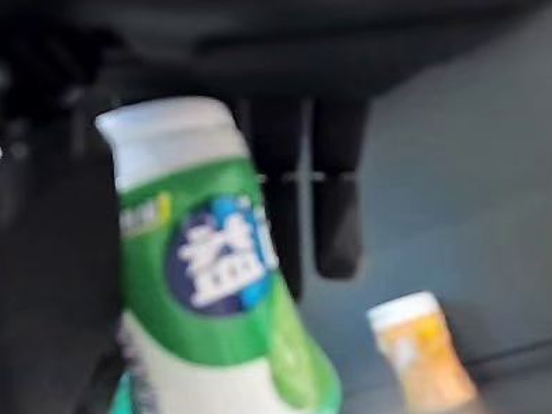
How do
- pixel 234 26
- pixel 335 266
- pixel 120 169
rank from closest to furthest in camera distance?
1. pixel 234 26
2. pixel 120 169
3. pixel 335 266

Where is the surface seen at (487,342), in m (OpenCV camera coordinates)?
(0.199, 0.128, 0.411)

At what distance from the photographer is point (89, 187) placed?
3.17 inches

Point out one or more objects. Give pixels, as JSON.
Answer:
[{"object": "small orange bottle", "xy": [424, 349]}, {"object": "green bottle", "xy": [221, 306]}]

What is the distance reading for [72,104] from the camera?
73 millimetres

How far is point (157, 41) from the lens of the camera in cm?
6.5

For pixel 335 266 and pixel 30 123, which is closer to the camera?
pixel 30 123

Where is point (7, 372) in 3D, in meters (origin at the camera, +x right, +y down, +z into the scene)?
(-0.048, 0.030, 0.076)

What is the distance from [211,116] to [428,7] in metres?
0.051

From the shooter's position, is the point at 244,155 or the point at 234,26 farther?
the point at 244,155

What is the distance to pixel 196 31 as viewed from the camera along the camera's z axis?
6.2 centimetres

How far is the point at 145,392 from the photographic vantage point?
100mm

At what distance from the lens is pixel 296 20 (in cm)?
6.0

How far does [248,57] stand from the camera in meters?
0.070

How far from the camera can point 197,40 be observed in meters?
0.064
